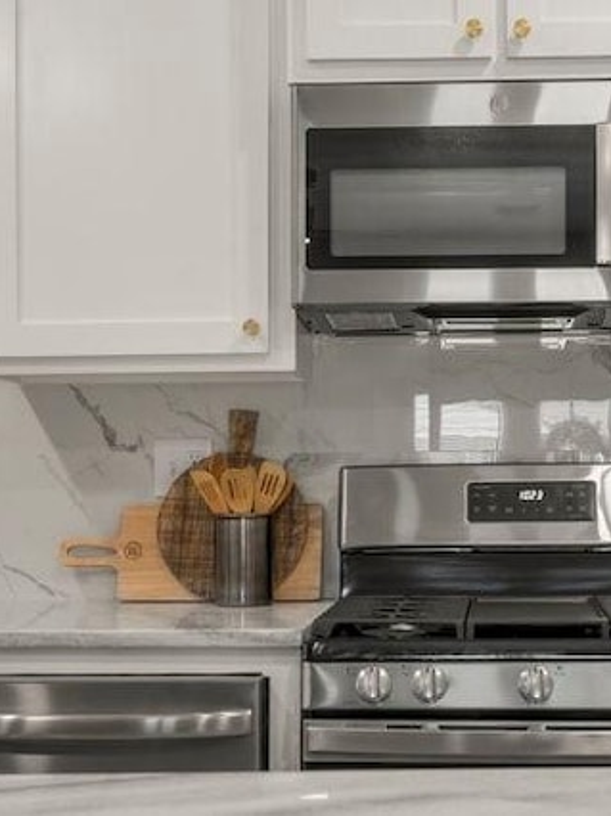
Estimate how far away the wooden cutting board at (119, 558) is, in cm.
267.4
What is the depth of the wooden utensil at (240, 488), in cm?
259.2
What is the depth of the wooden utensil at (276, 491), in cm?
261.9
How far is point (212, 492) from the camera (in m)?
2.561
